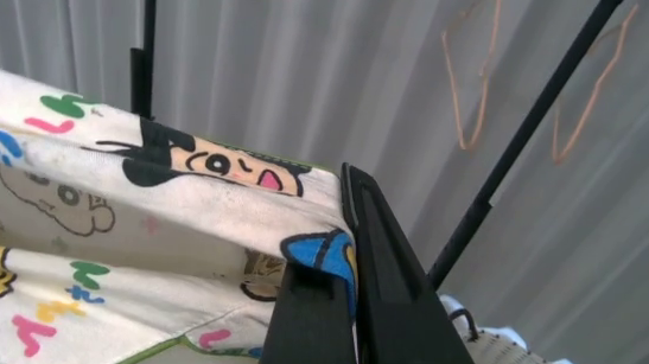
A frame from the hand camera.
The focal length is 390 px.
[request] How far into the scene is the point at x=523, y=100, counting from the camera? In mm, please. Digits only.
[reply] 1048
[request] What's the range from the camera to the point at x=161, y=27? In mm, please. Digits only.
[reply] 1358
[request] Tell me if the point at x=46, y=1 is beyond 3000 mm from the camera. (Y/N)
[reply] N
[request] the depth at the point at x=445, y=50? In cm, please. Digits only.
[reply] 107.1
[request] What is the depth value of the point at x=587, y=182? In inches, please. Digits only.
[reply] 43.0
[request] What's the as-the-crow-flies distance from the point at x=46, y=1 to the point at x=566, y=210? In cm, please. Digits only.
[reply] 198.3
